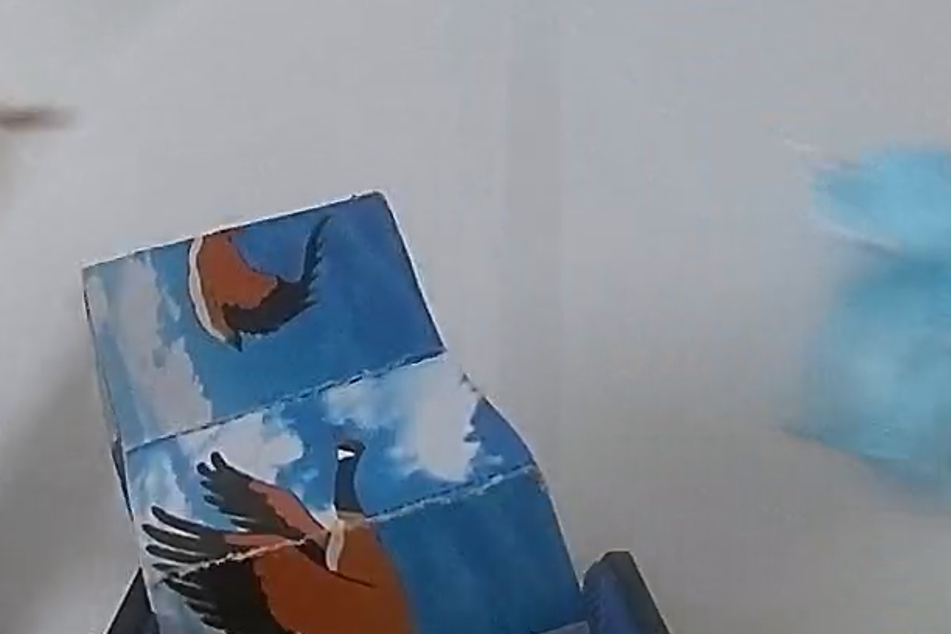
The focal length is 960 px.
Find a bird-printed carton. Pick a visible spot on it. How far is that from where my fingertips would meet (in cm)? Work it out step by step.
Where the fingertips would meet: at (392, 601), depth ≈ 12.9 cm
Bird-printed carton: at (348, 532), depth ≈ 10.9 cm
Forward = object depth − fingertip depth = 10.9 − 12.9 = -2.0 cm
Right of the fingertips ≈ -0.5 cm
Down from the fingertips ≈ -1.4 cm
Total distance = √(forward² + right² + down²) = √((-2.0)² + (-0.5)² + (-1.4)²) = 2.5 cm
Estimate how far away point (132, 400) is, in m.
0.12
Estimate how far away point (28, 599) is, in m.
0.29
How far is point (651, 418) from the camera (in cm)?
30.5
